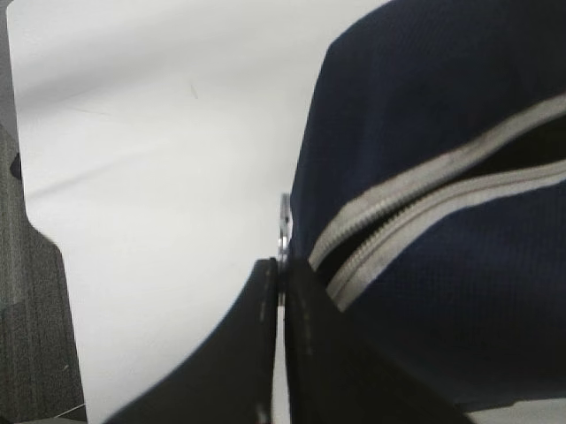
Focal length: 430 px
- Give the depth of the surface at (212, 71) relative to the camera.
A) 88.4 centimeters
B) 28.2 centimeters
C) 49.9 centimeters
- C
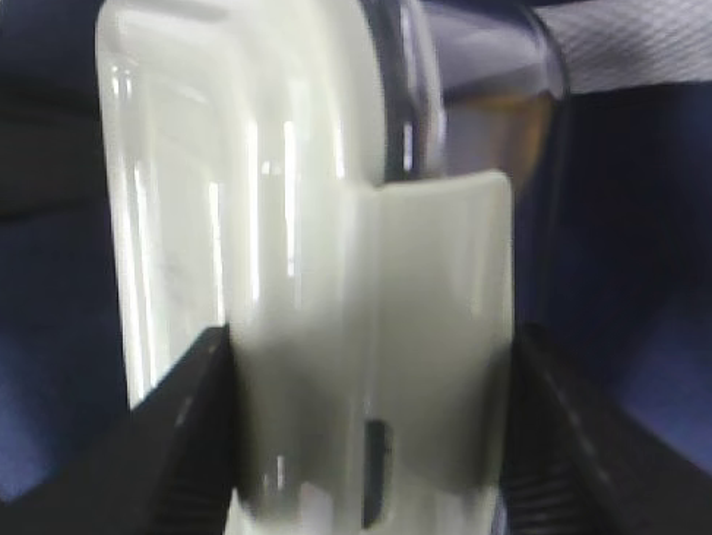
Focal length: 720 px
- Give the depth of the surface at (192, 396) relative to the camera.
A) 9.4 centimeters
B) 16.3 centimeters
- A
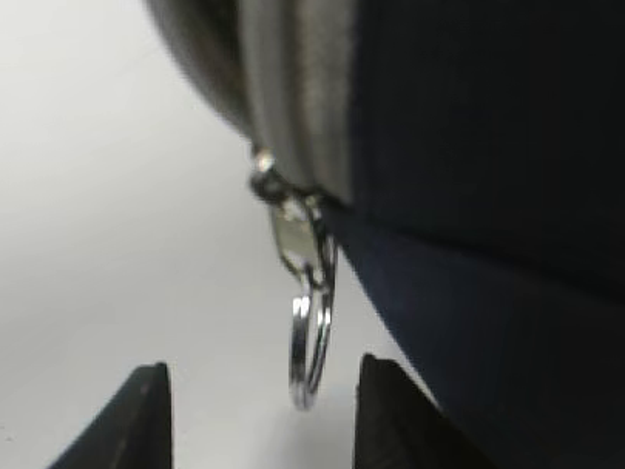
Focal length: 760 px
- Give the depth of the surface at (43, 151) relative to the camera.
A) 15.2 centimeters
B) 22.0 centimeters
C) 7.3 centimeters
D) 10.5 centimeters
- B
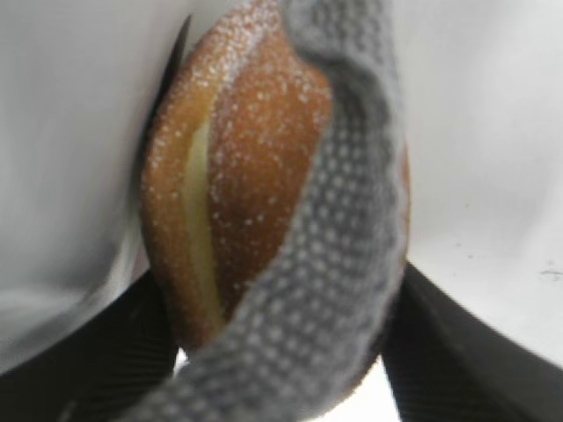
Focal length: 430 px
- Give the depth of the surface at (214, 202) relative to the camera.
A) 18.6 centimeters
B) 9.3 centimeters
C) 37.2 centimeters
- B
